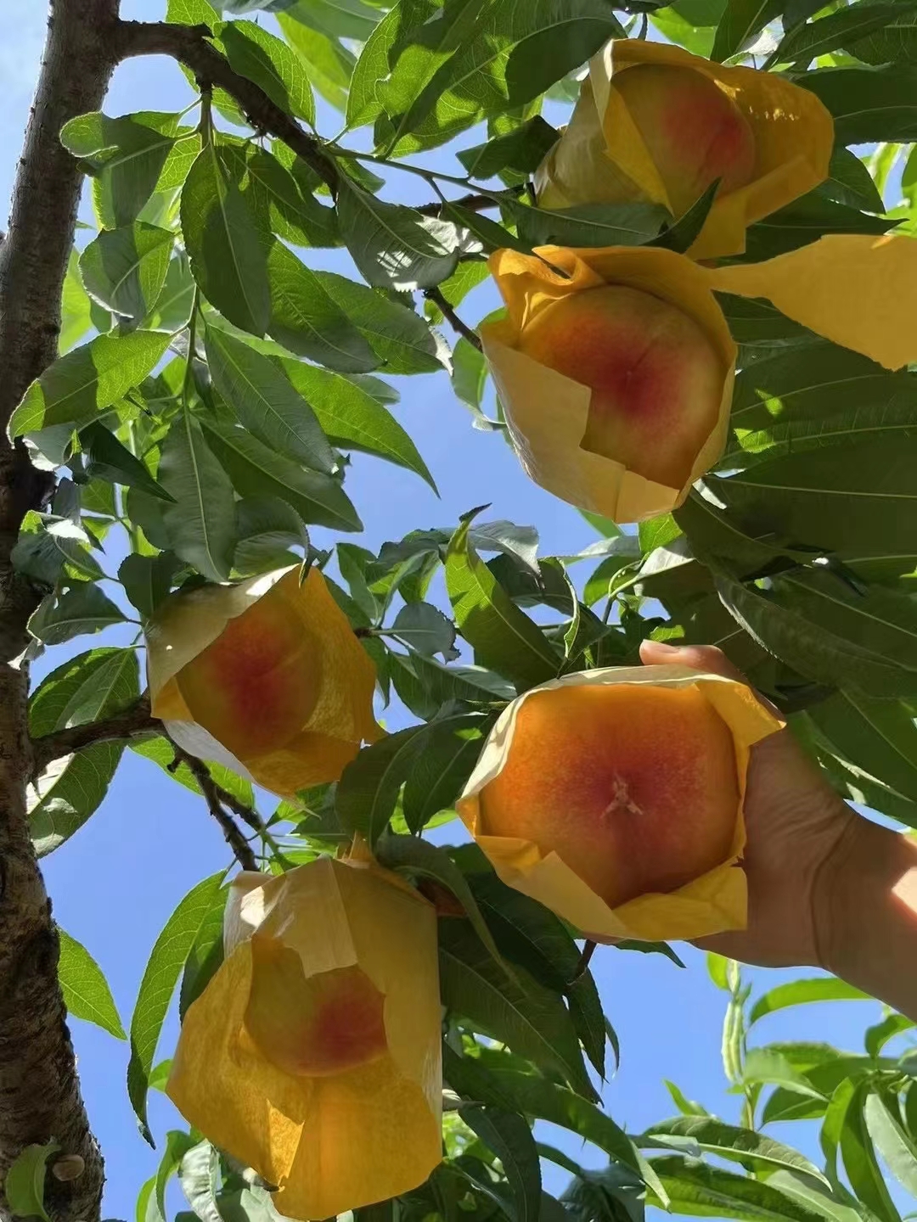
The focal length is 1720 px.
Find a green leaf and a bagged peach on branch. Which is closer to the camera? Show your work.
Green leaf: at (164, 988), depth ≈ 66.1 cm
Bagged peach on branch: at (622, 800), depth ≈ 47.8 cm
Depths: 47.8 < 66.1
Closer to the camera: bagged peach on branch
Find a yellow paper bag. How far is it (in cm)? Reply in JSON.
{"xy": [544, 860], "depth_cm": 44.7}
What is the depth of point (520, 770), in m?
0.48
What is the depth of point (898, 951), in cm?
55.6
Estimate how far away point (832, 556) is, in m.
0.55
